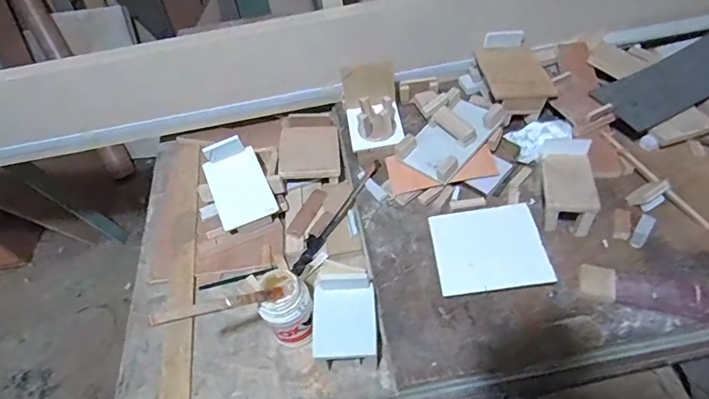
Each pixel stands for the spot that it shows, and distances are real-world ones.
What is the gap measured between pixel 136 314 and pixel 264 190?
312mm

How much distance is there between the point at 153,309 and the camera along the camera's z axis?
754 millimetres

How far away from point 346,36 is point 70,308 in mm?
1558

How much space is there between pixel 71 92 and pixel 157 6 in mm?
1410

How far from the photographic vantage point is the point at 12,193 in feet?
5.73

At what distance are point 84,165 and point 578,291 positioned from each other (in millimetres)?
2088

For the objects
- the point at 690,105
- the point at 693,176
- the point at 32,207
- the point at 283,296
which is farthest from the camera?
the point at 32,207

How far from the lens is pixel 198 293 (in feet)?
2.54

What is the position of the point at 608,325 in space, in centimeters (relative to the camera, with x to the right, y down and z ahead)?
(36.2, 18.0, 62.1)

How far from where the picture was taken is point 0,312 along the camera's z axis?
1.83 m

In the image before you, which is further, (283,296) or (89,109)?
(89,109)

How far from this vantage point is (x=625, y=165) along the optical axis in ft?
2.57

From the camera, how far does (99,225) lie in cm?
193.7

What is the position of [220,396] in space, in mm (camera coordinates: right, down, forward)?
(-206, 303, 663)

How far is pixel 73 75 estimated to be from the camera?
3.575ft

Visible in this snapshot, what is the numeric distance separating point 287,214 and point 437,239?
0.30 meters

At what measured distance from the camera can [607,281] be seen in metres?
0.65

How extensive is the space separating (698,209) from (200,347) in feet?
2.85

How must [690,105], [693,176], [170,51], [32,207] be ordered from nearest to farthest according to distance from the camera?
1. [693,176]
2. [690,105]
3. [170,51]
4. [32,207]

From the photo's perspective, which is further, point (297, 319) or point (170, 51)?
point (170, 51)

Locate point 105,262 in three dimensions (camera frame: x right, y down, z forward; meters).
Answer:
(-1.065, 0.275, 1.869)

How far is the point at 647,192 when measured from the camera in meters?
0.73

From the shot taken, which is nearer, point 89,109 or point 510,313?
point 510,313
